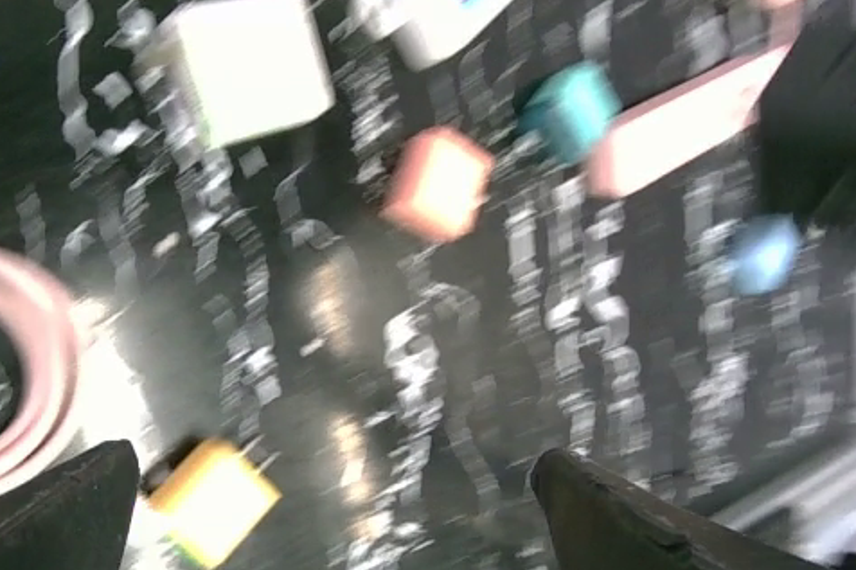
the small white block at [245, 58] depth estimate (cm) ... 29
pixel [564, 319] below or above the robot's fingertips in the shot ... above
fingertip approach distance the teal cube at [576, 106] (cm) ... 30
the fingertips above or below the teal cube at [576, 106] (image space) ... below
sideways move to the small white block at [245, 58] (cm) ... left: 4
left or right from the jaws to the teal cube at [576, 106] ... right
